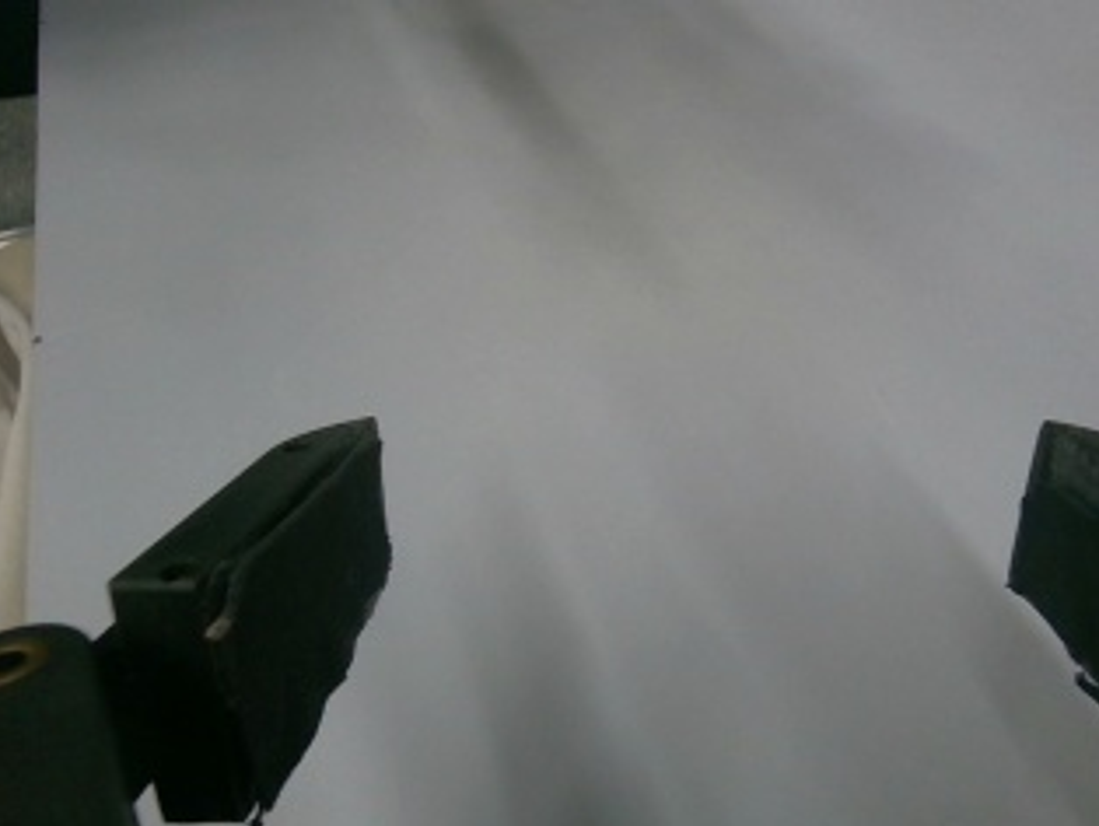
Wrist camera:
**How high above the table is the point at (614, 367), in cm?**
0.0cm

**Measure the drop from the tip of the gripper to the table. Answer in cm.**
5.2cm

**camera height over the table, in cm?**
14.7cm

